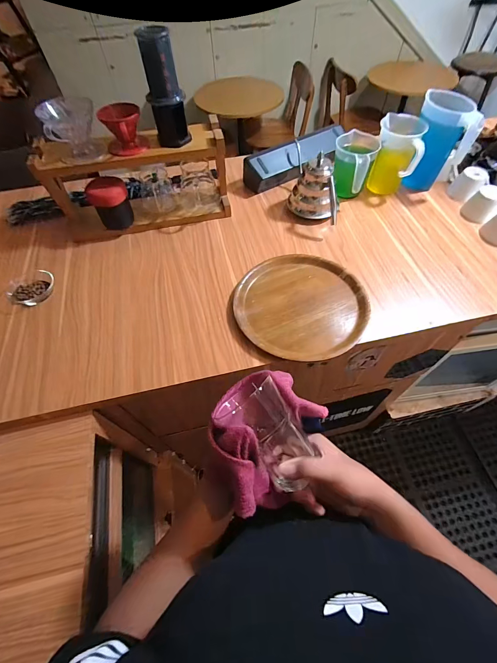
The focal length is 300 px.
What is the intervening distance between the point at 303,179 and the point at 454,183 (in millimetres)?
477

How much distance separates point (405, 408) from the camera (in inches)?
47.72

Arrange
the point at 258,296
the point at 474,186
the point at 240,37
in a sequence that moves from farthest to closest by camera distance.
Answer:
1. the point at 240,37
2. the point at 474,186
3. the point at 258,296

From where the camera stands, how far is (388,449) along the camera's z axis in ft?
4.461

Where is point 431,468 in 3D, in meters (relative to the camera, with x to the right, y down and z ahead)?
(0.821, 0.613, 1.344)

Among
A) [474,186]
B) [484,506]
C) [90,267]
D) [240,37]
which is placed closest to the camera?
[90,267]

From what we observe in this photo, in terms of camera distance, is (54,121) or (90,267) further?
(90,267)

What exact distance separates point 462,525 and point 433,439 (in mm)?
341

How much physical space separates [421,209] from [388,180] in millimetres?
126

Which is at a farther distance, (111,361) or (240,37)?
(240,37)

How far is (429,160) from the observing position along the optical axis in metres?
0.831

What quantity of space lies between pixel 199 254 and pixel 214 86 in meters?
1.897

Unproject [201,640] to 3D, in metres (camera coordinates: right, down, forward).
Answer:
(-0.045, 0.296, 0.288)

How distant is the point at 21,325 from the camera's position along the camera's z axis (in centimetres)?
67.3

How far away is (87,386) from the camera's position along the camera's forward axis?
587 mm

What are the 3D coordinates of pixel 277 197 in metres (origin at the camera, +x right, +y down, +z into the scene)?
(0.088, -0.397, 0.889)

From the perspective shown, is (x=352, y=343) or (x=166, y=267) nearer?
(x=352, y=343)

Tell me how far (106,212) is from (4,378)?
1.421 feet

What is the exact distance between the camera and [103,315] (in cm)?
67.8

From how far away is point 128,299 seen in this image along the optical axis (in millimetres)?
707

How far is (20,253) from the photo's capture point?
2.572 feet

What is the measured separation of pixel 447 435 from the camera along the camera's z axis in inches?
54.84

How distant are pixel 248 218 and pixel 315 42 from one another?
6.576 feet
